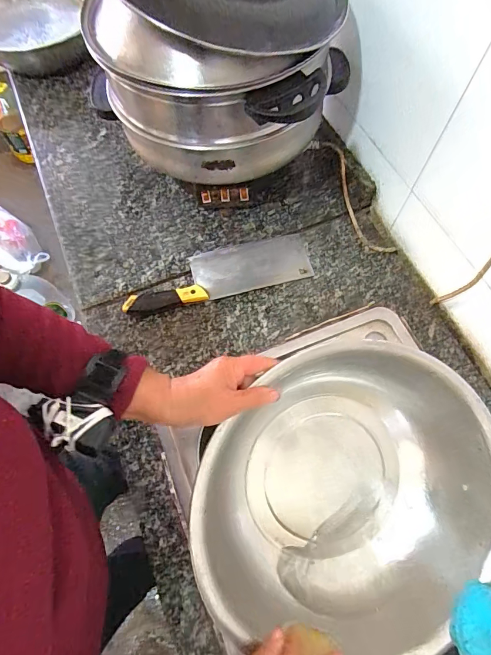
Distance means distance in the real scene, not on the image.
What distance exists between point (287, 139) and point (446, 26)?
0.953 feet

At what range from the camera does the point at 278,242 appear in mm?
658

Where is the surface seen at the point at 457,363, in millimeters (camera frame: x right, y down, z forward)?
(318, 54, 570)

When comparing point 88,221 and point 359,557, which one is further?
point 88,221

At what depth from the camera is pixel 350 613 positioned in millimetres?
500

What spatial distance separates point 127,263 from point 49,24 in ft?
2.51

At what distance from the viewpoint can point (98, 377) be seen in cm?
37.4

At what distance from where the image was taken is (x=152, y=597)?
42.29 inches

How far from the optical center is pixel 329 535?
539 mm

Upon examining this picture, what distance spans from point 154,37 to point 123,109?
0.10m

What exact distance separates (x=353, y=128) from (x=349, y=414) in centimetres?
48.7

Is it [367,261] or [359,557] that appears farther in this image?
[367,261]

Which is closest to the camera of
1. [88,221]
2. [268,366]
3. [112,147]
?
[268,366]

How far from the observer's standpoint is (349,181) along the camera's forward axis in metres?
0.69

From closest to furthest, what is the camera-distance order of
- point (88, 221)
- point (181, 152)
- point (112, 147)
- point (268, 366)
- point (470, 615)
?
1. point (470, 615)
2. point (268, 366)
3. point (181, 152)
4. point (88, 221)
5. point (112, 147)

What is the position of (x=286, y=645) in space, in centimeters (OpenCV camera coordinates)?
(4.3, 33.7, 40.4)

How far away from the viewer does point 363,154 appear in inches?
26.41

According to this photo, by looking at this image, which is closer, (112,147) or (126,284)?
(126,284)

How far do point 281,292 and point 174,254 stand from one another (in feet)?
0.63

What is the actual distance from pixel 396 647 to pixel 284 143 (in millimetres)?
673

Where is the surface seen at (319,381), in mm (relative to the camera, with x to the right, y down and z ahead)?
(100, 72, 511)

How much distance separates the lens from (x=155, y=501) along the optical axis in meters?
0.49

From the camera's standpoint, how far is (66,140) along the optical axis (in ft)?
2.56
